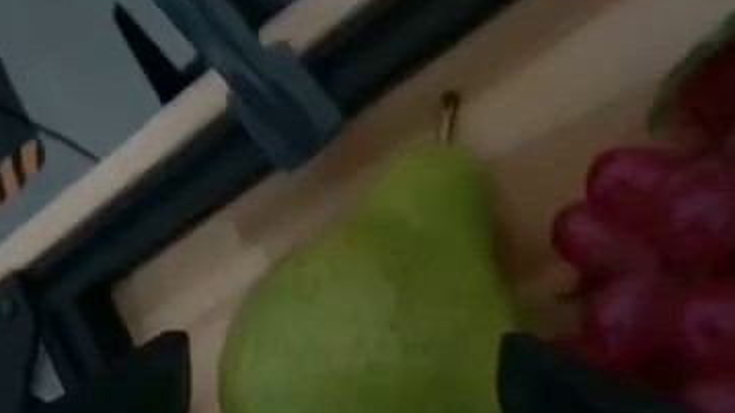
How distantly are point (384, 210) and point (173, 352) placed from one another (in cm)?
7.1

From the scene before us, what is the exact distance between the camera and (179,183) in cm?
20.3

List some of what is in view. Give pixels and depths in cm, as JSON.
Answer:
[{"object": "green pear", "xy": [378, 354], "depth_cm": 12.7}]

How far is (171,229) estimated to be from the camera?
20.8 cm

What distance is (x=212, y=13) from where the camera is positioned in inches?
7.34

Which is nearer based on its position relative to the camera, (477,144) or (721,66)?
(721,66)

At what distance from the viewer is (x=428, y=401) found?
12.9 centimetres

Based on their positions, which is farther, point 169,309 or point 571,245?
point 169,309

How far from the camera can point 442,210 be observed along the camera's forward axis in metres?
0.154

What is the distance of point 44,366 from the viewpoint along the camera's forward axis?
21.9cm

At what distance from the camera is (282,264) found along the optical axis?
0.145 m

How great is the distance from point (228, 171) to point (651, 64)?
0.386 ft

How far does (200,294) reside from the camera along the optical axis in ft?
0.721

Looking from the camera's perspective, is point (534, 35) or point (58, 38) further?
point (58, 38)

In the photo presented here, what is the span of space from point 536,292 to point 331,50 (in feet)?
0.290

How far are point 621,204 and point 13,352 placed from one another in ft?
0.651

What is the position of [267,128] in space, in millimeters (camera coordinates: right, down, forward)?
(-28, -21, 184)

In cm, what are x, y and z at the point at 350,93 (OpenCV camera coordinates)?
(-0.5, -3.1, 18.7)
